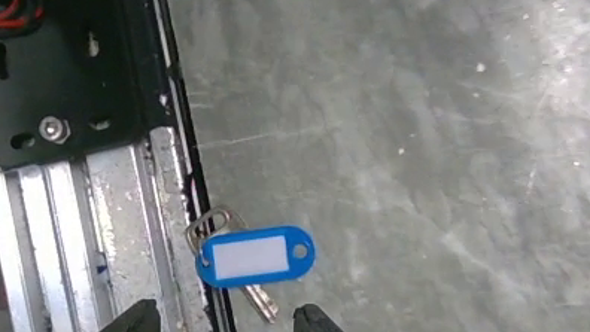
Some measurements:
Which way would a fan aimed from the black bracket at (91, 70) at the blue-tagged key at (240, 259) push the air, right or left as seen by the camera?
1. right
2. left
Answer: 1
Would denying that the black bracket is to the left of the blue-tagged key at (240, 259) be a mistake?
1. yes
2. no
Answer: 1
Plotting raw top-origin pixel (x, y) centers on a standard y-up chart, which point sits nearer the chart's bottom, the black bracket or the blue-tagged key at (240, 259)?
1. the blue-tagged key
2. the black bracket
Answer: 2
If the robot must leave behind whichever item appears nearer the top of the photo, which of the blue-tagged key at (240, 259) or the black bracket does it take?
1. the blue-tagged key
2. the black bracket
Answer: 1
